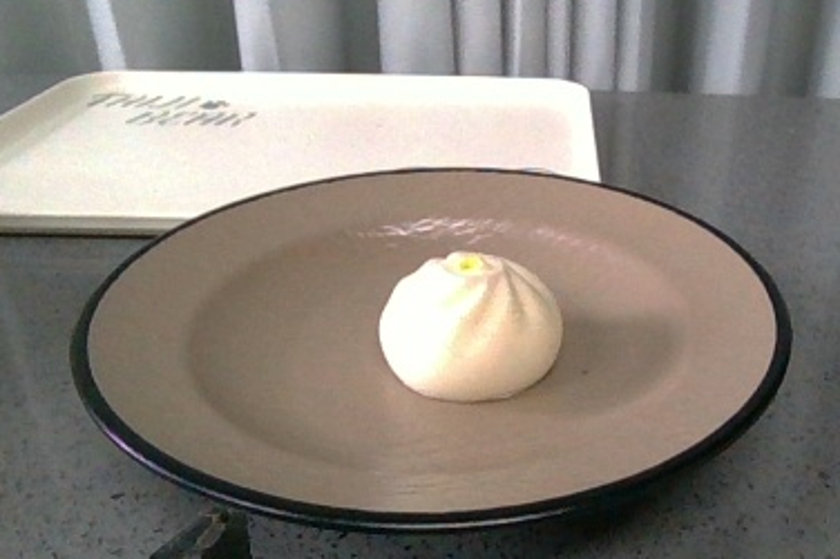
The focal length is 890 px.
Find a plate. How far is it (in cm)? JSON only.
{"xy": [228, 361], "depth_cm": 29.1}
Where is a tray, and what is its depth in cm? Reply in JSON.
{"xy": [112, 153], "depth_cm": 55.1}
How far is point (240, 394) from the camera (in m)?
0.277
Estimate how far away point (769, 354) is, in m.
0.262
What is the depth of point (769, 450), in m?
0.301
